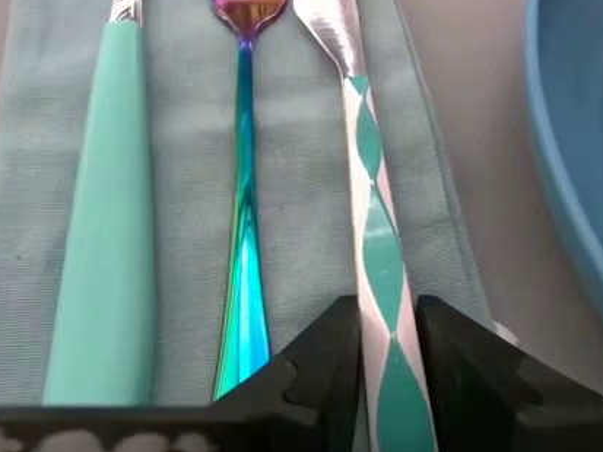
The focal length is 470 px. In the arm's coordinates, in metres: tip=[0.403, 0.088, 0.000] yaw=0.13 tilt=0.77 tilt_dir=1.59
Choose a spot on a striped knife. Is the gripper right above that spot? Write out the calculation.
Striped knife: at (374, 232)
Spot straight below the gripper: (391, 318)
Gap right in the picture ≈ -0.006 m
Gap up in the picture ≈ 0.017 m
Picture right, in the arm's axes = (cos(yaw), sin(yaw)) = (cos(0.13), sin(0.13)) = (0.992, 0.130)
Picture up, in the arm's axes = (-sin(yaw), cos(yaw)) = (-0.130, 0.992)
Move = gap right × picture right + gap up × picture up = -0.006 × (0.992, 0.130) + 0.017 × (-0.130, 0.992) = (-0.008, 0.016) m
Goal = tip + move = (0.403, 0.088) + (-0.008, 0.016) = (0.395, 0.104) m
Distance to move = √((-0.008)² + 0.016²) = 0.018 m
Lined up (within 0.02 m)? 0.018 < 0.02, so yes
